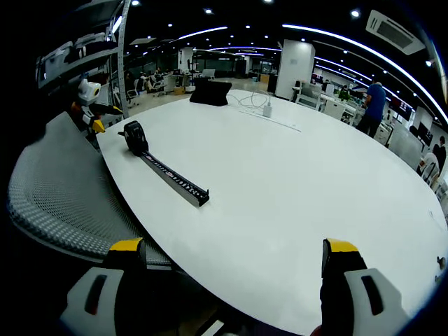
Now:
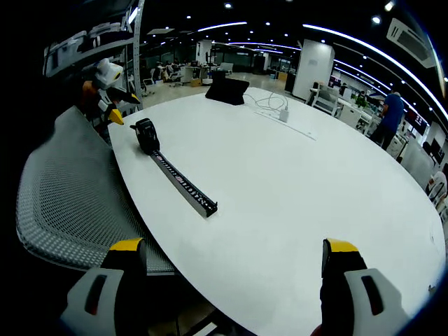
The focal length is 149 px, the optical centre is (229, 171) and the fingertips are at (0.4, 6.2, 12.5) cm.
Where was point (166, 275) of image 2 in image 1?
[164, 270]
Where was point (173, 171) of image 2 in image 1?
[163, 168]
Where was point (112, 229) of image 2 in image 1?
[108, 226]
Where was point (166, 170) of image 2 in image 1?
[156, 168]
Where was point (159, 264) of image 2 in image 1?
[156, 257]
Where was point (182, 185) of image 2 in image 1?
[173, 179]
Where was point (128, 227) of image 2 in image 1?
[123, 226]
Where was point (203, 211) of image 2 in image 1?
[195, 201]
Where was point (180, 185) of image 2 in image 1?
[171, 180]
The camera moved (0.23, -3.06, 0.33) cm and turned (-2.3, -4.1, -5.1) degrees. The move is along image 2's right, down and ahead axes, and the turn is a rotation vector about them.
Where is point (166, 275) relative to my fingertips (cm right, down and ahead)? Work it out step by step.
In image 1: (164, 270)
Lens distortion: too large to triangulate
Depth ≈ 15.7 cm
Right of the camera ≈ -8.8 cm
Down from the camera ≈ 14.5 cm
Offset = (right, down, depth) − fingertips = (-8.8, 14.5, 15.7) − (0.4, 6.2, 12.5) = (-9.2, 8.3, 3.2) cm
Would closing now pinch that exact spot? no
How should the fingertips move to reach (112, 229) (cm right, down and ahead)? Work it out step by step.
In image 1: (108, 226)
Lens distortion: too large to triangulate
Depth ≈ 16.4 cm
Right of the camera ≈ -18.1 cm
Down from the camera ≈ 8.9 cm
Offset = (right, down, depth) − fingertips = (-18.1, 8.9, 16.4) − (0.4, 6.2, 12.5) = (-18.5, 2.7, 3.9) cm
Would closing now pinch that exact spot? no
